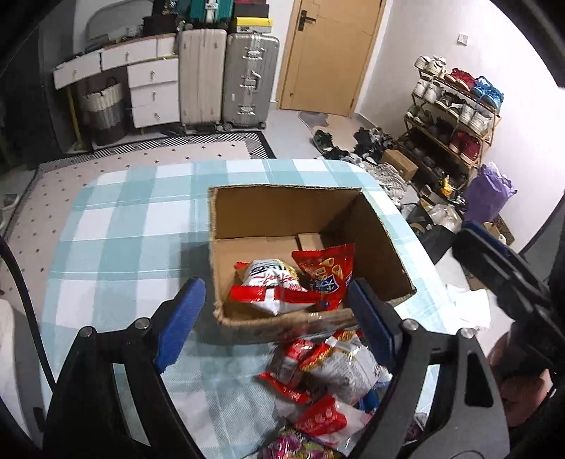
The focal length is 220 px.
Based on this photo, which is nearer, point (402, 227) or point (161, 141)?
point (402, 227)

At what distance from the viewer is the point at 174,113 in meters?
1.275

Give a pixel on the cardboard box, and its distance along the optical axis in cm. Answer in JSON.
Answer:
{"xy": [370, 225], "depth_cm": 26.3}

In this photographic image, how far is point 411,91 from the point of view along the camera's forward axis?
4.714ft

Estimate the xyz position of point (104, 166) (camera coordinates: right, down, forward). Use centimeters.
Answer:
(-110.5, -35.6, 104.3)

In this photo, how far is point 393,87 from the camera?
1623 millimetres

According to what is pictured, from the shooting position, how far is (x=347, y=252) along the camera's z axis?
24.1 centimetres

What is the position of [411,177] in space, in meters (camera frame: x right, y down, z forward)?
(1.057, -0.346, 1.432)

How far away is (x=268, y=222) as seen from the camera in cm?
29.9

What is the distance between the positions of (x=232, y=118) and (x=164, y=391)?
162.6 centimetres

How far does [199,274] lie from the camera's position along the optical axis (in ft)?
0.894

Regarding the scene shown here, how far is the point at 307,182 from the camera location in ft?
1.457

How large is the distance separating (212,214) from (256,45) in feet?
4.618

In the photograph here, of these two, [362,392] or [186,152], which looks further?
[186,152]

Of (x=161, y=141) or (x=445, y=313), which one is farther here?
(x=161, y=141)

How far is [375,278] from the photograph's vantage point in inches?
9.85

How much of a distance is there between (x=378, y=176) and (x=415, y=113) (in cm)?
64.9

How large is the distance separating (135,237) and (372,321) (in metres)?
0.335
